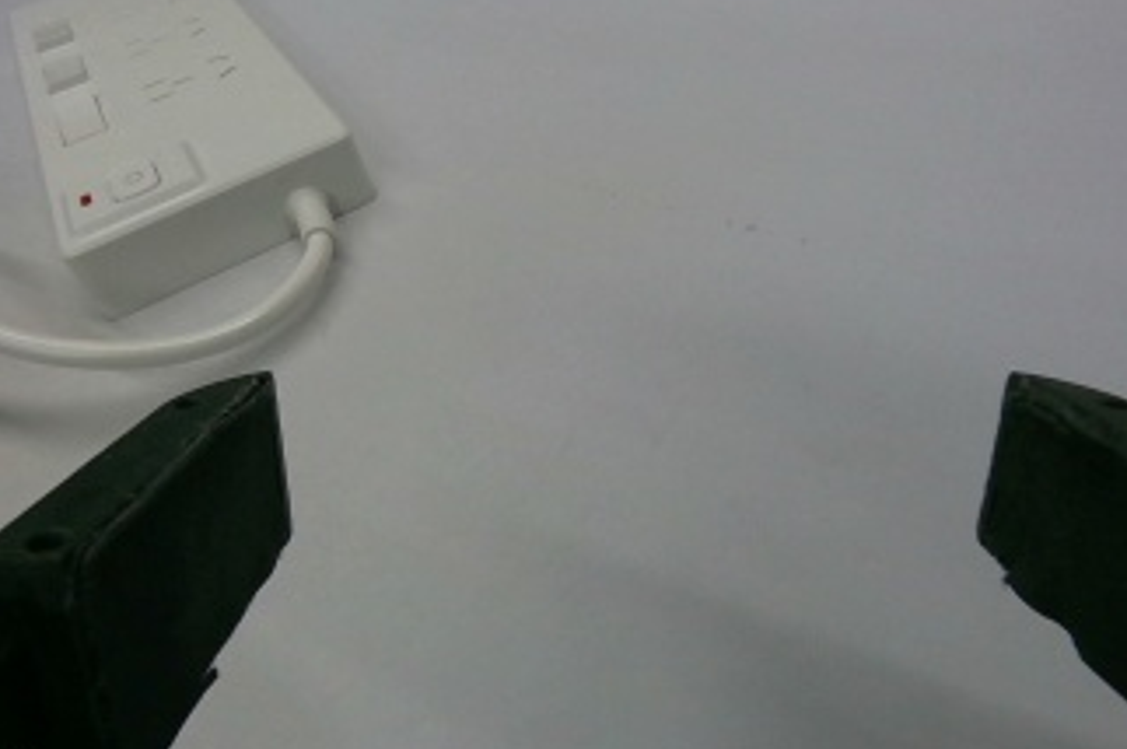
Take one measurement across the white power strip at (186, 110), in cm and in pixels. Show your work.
Actual size ≈ 8.3 cm
Endpoints: (43, 177), (287, 64)
Size in pixels = √((287 - 43)² + (177 - 64)²) = 269 px
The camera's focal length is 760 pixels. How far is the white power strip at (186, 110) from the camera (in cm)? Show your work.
Depth = focal length × actual size / size in pixels = 760 × 8.3 / 269 = 23.4 cm
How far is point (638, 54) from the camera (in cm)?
27.9
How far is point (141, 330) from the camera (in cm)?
21.4
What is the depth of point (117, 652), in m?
0.062
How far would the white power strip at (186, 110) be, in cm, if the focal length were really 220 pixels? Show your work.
Depth = focal length × actual size / size in pixels = 220 × 8.3 / 269 = 6.8 cm
